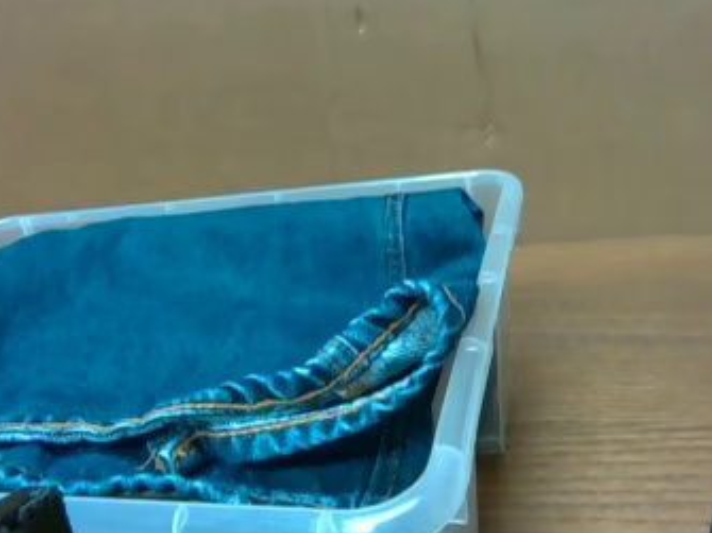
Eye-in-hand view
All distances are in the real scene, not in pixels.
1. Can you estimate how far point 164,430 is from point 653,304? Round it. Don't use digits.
thirty-seven centimetres
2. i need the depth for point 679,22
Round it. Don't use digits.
fifty-two centimetres
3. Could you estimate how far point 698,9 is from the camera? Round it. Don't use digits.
fifty-one centimetres
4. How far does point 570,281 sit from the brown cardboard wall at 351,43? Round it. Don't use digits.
twenty-eight centimetres
